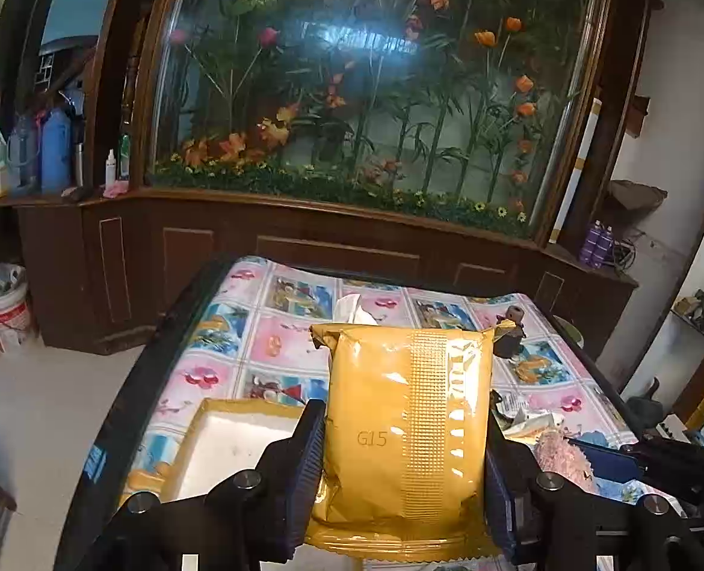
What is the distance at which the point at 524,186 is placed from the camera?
58.54 inches

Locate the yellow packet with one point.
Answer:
(407,429)

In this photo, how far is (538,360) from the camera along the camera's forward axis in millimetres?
632

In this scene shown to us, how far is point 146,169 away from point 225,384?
1.23 meters

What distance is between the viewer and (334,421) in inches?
3.98

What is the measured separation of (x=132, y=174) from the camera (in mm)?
1249

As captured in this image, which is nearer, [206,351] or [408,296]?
[206,351]

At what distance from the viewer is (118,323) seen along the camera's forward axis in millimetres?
1451

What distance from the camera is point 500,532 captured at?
67mm

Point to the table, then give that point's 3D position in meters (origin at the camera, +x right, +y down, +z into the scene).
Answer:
(293, 315), at (-0.104, 0.051, 0.646)

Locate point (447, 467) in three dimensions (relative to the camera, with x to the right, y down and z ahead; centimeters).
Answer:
(2.6, 5.0, 9.1)

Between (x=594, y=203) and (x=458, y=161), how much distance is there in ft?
2.28

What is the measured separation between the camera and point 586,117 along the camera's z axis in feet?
4.16

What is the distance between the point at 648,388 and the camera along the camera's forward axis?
119.8 cm

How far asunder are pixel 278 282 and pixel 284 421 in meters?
0.36

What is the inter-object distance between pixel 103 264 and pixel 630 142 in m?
2.62

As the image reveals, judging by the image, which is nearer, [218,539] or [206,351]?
[218,539]

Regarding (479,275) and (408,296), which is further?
(479,275)

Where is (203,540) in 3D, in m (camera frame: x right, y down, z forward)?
(-0.034, 0.052, 0.060)

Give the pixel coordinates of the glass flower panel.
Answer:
[377,80]
